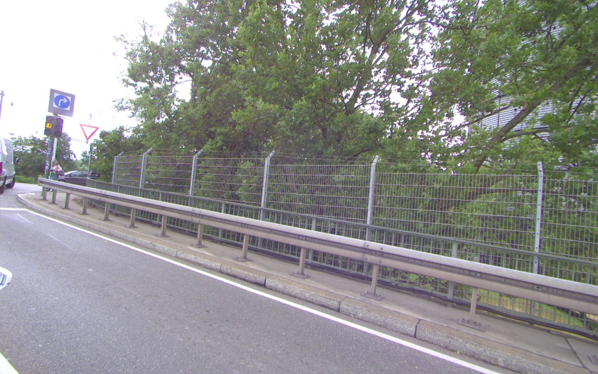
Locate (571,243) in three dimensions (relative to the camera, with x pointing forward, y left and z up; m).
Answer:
(5.07, -4.48, -0.77)

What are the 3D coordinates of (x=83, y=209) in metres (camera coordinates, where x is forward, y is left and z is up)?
(10.63, 7.52, -0.49)

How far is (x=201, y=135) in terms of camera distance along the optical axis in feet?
44.1

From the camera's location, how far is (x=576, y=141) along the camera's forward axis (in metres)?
5.73

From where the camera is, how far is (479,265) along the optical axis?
14.6 ft

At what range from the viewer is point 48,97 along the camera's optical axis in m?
13.4

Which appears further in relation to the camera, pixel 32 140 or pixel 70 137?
pixel 70 137

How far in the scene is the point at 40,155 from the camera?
132ft

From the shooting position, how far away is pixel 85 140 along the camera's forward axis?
1476 centimetres

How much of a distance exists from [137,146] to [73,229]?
355 inches

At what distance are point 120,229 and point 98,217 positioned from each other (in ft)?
7.39

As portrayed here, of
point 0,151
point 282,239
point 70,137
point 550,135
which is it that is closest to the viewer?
point 282,239

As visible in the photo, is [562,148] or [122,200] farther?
[122,200]

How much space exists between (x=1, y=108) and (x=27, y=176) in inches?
957

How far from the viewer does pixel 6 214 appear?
27.9 ft

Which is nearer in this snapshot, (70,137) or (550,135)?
(550,135)

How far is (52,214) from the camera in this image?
30.5 feet

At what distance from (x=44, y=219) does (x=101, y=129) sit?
9974mm

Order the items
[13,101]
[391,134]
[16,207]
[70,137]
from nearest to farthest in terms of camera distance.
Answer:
1. [391,134]
2. [16,207]
3. [13,101]
4. [70,137]

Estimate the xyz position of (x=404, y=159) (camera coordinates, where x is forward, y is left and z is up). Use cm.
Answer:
(681, -230, 76)

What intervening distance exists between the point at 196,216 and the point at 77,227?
146 inches

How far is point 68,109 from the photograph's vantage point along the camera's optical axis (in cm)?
1394

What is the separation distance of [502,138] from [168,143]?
11927 millimetres
